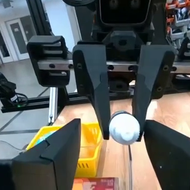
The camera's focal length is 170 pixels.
my fingertips and the cap near x=123, y=127: how far apart? Round it. Don't use digits.
Answer:
Two centimetres.
